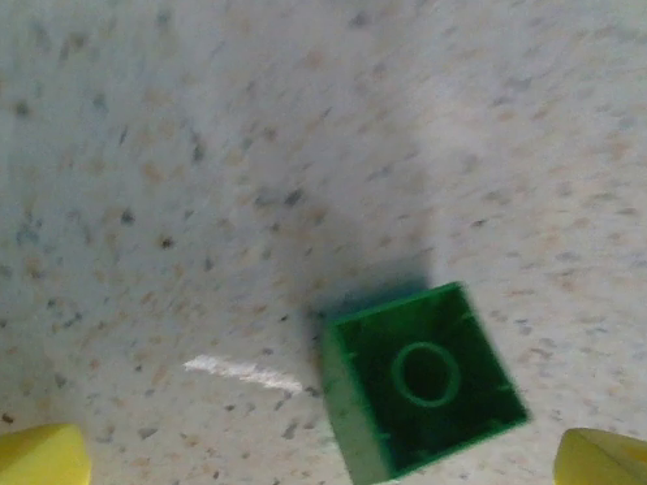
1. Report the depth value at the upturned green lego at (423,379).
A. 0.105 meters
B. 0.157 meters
A. 0.105 meters
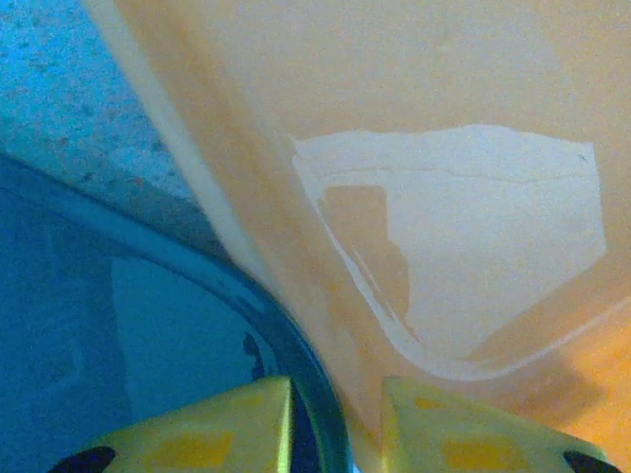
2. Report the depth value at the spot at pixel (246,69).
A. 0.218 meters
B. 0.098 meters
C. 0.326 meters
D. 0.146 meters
D. 0.146 meters
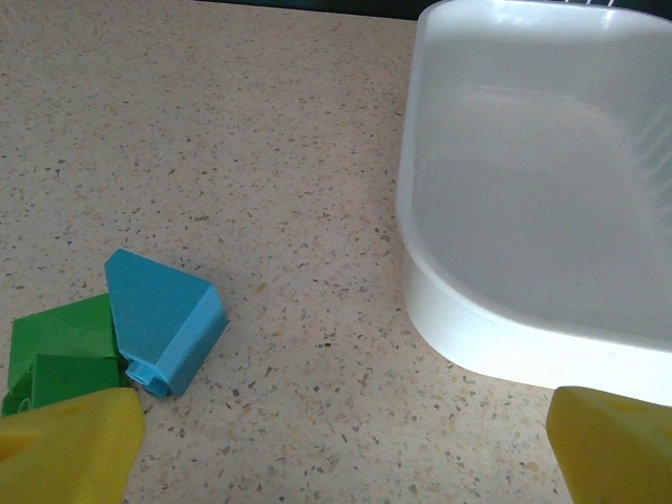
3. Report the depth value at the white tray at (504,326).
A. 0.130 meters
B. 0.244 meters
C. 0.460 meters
A. 0.130 meters
